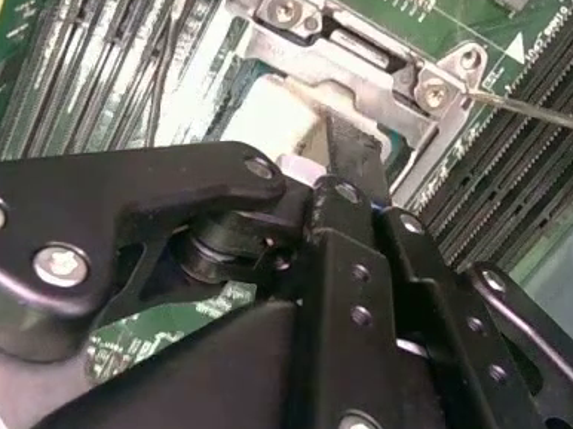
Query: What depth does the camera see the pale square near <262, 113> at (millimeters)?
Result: Maybe 160 millimeters.
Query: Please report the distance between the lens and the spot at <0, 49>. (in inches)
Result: 5 inches from the camera.
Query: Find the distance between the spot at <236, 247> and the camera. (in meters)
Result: 0.11 meters or so.
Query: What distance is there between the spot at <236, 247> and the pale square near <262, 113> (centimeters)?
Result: 6 centimeters or so.
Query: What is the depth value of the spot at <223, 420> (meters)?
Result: Close to 0.07 meters.
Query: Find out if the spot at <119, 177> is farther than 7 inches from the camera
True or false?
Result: False.
